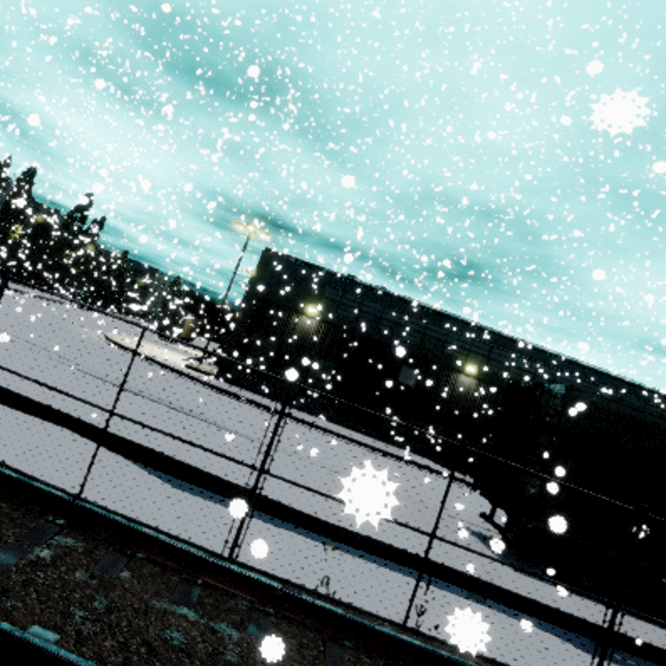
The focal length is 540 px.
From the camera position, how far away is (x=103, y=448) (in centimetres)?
856

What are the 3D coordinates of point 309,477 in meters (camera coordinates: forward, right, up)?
(11.98, -0.60, -3.13)

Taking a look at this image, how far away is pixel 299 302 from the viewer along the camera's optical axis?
99.4 feet

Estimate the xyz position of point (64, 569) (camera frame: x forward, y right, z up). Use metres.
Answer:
(4.18, -2.16, -1.89)

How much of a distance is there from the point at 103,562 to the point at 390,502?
4.03m

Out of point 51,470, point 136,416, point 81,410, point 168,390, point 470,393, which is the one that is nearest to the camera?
point 51,470

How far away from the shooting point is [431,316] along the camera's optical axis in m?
31.3

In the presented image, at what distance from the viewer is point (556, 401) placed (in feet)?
38.3

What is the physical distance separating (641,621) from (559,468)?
132 inches

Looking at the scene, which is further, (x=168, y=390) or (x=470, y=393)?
(x=470, y=393)

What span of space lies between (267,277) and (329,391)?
23.9 ft

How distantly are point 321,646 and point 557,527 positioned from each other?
2.24 metres

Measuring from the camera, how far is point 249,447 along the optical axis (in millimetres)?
12676

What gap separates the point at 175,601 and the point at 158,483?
141 inches

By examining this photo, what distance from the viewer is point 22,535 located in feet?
14.4

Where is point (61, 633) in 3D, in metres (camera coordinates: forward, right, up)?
(3.43, -1.79, -1.95)

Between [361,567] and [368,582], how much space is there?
0.54m

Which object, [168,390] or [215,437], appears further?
[168,390]

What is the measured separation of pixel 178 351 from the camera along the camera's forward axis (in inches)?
1672

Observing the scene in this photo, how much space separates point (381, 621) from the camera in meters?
6.11

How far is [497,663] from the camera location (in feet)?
20.6

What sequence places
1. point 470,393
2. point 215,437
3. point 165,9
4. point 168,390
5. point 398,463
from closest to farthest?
point 165,9, point 215,437, point 168,390, point 398,463, point 470,393

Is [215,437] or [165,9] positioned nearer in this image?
[165,9]
